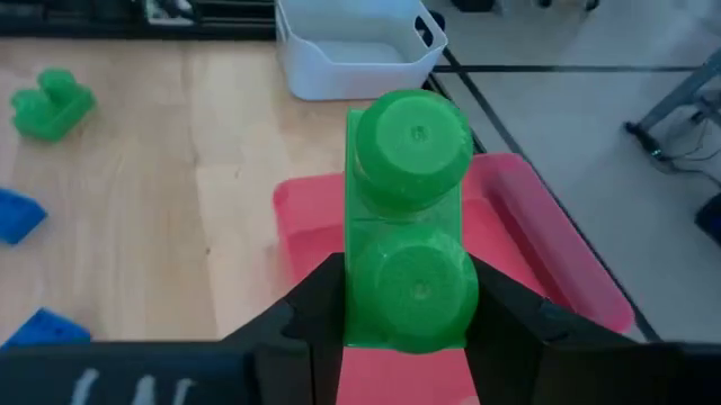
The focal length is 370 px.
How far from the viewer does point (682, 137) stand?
2.127 m

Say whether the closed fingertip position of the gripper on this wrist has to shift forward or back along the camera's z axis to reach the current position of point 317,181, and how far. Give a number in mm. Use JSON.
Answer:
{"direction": "forward", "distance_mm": 168}

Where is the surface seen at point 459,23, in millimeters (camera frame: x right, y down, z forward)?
(618, -1151, 2299)

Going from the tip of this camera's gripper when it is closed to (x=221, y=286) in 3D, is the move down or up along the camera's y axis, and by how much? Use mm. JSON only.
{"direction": "down", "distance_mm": 44}

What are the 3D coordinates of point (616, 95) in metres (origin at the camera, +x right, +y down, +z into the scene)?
(1.597, -0.688, 2.266)

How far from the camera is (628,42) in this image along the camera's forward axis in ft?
9.085

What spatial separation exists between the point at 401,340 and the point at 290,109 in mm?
368

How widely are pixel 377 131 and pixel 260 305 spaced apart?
23.8 cm

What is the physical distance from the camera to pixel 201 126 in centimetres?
36.3

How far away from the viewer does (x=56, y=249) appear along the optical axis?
0.267 m

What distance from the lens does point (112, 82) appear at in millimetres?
368

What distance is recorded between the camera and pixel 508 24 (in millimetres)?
2466

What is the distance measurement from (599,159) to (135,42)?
2055mm

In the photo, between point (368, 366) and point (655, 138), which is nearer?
point (368, 366)

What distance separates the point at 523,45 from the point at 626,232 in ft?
4.499

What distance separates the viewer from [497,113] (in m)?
1.852

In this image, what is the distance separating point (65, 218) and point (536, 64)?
2506mm

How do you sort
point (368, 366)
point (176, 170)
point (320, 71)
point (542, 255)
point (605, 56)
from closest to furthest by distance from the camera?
point (368, 366) → point (176, 170) → point (542, 255) → point (320, 71) → point (605, 56)

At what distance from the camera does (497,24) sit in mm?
2415

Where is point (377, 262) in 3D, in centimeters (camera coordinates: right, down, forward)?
(0.3, 1.2, 7.4)

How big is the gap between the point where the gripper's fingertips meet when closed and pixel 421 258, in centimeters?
3.7

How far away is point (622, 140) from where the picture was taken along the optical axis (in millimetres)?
1995

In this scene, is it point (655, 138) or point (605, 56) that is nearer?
point (655, 138)

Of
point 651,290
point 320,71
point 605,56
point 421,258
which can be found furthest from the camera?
point 605,56

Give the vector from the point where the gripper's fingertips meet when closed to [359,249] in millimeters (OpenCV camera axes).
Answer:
(-11, -8, -19)

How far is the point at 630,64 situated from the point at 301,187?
315.6cm

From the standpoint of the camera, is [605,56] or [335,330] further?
[605,56]
